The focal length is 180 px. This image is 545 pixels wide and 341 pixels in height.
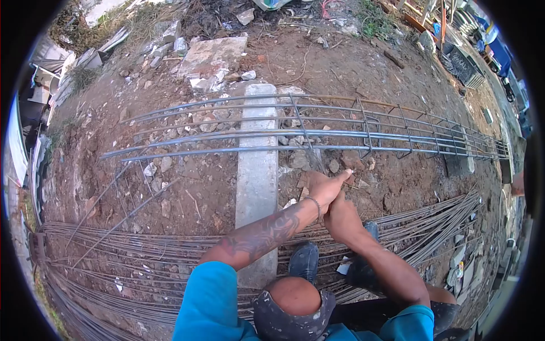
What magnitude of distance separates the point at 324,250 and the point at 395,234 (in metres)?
0.335

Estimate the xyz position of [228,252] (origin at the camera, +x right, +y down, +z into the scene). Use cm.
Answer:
(-7.3, 13.1, 26.4)

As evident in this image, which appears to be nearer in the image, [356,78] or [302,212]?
[302,212]

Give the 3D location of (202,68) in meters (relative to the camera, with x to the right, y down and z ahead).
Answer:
(-0.400, -0.602, 0.804)

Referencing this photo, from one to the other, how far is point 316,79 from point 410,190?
0.735 metres

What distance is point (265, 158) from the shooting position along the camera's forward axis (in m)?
0.442

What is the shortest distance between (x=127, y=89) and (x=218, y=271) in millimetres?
1375

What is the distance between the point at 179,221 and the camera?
2.081ft

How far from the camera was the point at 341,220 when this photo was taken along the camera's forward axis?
0.992ft

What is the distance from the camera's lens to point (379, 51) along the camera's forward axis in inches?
31.04

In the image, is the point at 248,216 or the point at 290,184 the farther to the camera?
the point at 290,184

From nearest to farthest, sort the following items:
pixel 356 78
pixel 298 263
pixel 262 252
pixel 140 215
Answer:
pixel 262 252, pixel 298 263, pixel 140 215, pixel 356 78

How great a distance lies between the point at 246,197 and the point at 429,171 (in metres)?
0.976

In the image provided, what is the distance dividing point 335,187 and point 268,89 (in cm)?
35.9

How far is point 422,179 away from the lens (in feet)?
2.222

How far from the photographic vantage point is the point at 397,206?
2.148 feet

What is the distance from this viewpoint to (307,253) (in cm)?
53.8

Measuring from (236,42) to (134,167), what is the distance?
0.902 meters

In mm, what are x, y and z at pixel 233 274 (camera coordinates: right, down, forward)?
(-63, 163, 246)

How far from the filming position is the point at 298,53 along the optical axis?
31.17 inches

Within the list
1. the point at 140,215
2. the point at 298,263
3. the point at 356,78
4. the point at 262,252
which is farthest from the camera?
the point at 356,78

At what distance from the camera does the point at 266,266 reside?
384 mm

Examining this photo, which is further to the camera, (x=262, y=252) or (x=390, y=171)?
(x=390, y=171)
